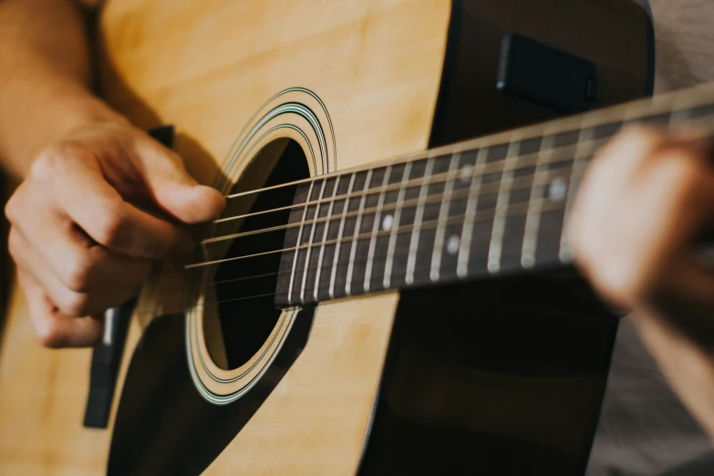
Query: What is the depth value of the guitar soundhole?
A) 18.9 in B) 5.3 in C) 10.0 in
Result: A)
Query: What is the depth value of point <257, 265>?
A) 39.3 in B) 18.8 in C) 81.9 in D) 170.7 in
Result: B)
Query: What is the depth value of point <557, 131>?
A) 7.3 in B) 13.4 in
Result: B)
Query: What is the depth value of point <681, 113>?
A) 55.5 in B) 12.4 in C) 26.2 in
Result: B)
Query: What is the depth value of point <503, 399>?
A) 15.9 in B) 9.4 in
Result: A)
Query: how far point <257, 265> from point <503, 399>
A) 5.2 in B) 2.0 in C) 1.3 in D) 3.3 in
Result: A)
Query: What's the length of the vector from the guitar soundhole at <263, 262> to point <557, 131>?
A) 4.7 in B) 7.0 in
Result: B)
